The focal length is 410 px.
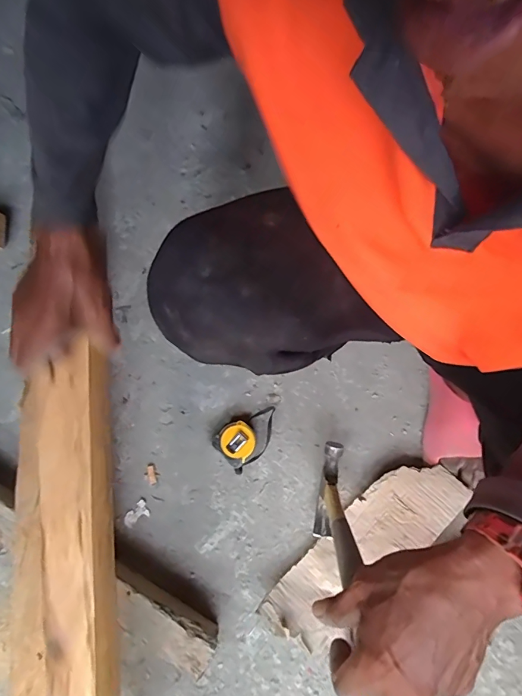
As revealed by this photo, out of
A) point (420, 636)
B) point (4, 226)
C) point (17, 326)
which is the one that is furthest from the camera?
point (4, 226)

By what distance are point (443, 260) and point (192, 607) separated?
22.27 inches

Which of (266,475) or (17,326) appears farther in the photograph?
(266,475)

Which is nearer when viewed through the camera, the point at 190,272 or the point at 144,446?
the point at 190,272

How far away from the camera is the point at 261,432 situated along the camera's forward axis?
0.643m

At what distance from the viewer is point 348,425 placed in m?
0.657

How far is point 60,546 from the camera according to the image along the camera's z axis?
0.418 meters

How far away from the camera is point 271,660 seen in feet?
1.829

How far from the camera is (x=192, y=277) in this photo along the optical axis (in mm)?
283

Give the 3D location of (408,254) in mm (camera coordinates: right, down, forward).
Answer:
(114, -72, 313)

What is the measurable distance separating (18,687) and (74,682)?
118mm

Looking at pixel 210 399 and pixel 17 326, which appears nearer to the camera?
pixel 17 326

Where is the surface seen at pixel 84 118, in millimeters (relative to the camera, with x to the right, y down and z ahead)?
(-153, -198, 354)

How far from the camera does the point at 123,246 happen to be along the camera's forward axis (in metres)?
0.750

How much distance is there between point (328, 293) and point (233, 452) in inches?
13.96

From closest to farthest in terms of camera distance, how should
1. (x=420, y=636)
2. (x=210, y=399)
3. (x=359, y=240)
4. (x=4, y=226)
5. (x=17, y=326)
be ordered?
(x=420, y=636)
(x=359, y=240)
(x=17, y=326)
(x=210, y=399)
(x=4, y=226)

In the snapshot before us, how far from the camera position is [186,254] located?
292mm

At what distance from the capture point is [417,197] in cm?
26.9

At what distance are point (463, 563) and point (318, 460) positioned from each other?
0.374 m

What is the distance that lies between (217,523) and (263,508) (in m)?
0.071

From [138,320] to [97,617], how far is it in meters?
0.441

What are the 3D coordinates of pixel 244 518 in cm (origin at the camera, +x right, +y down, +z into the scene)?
(-2.5, 25.9, 61.3)

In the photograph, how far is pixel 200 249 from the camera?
28.5 cm
